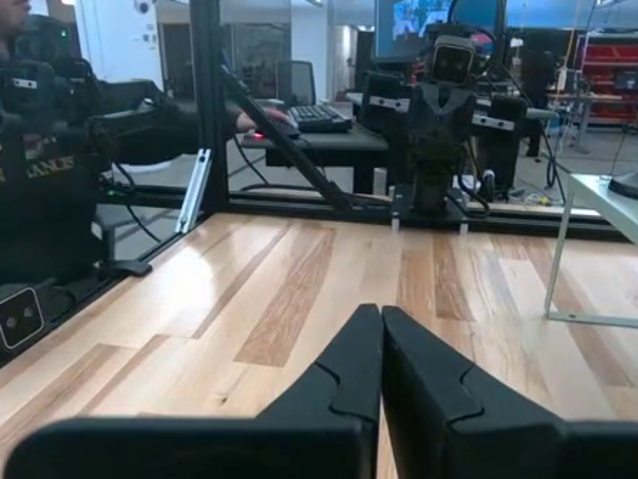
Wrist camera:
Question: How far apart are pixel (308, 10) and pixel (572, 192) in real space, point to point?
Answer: 3806 mm

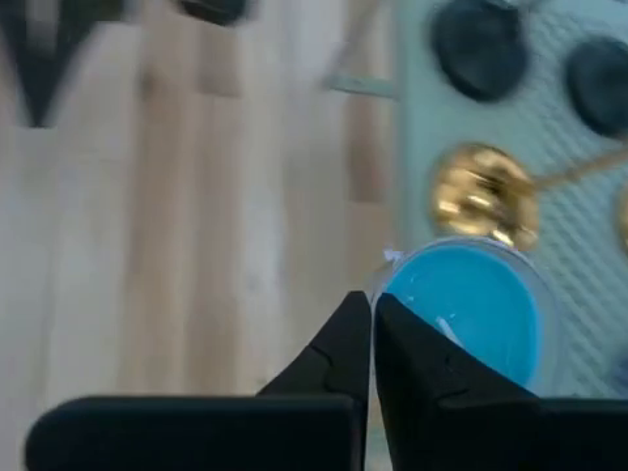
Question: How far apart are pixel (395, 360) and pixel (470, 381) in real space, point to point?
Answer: 17 mm

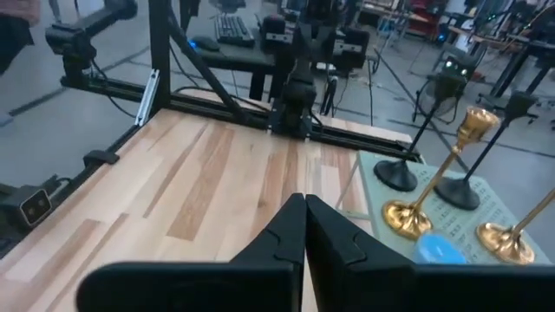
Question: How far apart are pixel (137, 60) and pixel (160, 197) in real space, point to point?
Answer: 3036 mm

